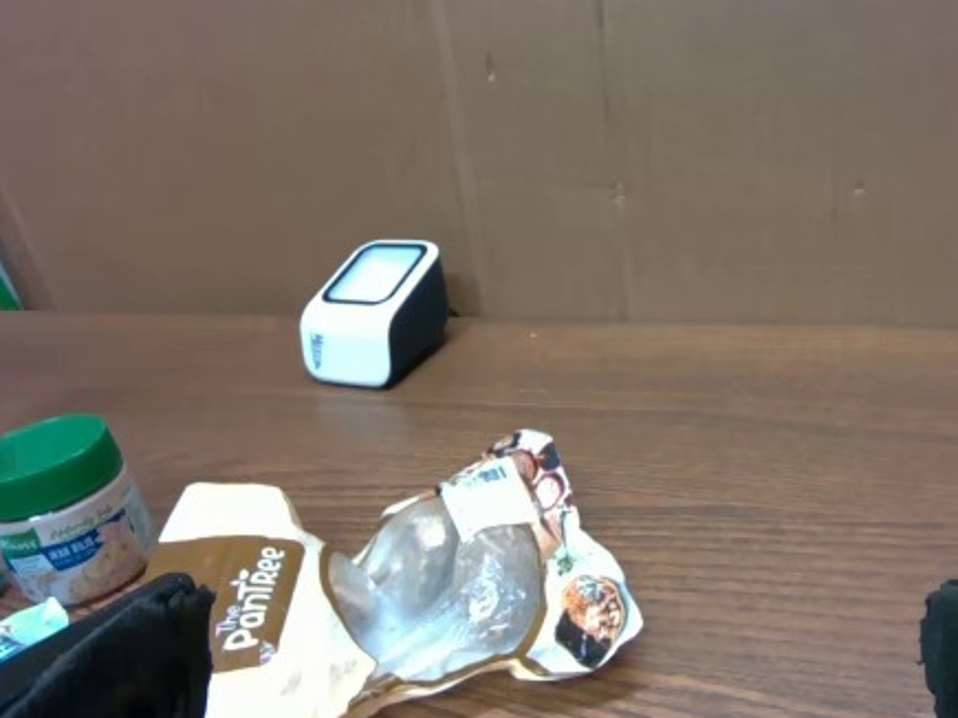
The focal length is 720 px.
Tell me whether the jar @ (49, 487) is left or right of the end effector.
left

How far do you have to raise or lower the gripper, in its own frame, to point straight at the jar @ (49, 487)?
down by 136mm

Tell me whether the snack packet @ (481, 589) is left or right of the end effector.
left

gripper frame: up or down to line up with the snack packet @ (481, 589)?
down

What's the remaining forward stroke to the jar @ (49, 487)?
around 217mm

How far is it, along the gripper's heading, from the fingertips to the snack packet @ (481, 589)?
around 165mm

